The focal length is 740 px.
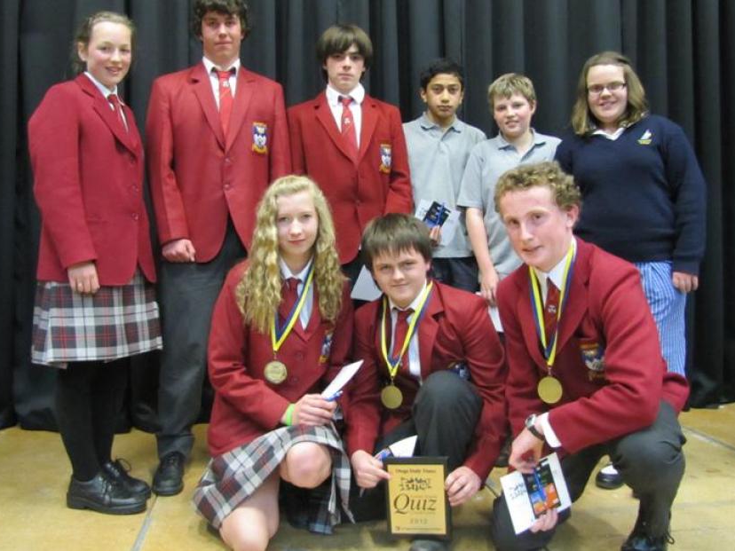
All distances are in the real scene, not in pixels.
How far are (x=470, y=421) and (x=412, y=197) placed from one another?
90 cm

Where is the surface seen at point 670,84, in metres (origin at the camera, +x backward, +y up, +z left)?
(-3.23, 0.83, -1.31)

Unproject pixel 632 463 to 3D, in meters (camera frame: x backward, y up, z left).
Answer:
(-1.65, -0.42, -0.59)

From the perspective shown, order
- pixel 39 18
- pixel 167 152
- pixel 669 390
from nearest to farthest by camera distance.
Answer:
pixel 669 390, pixel 167 152, pixel 39 18

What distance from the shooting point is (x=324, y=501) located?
1937 mm

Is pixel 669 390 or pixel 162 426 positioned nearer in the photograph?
pixel 669 390

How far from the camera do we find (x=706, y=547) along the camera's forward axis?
182cm

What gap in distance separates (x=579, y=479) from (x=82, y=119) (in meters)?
1.61

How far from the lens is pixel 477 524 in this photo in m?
1.98

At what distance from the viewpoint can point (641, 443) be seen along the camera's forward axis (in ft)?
5.40

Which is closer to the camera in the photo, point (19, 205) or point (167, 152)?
point (167, 152)

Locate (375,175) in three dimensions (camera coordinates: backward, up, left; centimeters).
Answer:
(-243, 33, -3)

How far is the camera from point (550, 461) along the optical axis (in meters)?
1.65

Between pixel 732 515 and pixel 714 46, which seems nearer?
pixel 732 515

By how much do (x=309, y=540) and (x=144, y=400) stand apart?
1.26 m

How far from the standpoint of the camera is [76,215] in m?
1.94

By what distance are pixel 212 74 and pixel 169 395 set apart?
3.40 feet

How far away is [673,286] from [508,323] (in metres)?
0.77

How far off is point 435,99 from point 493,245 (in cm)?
55

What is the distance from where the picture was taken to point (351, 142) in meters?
2.41

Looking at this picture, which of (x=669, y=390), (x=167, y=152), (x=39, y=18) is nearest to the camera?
(x=669, y=390)

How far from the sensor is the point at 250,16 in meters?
2.60

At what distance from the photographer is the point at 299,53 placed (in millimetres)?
2906
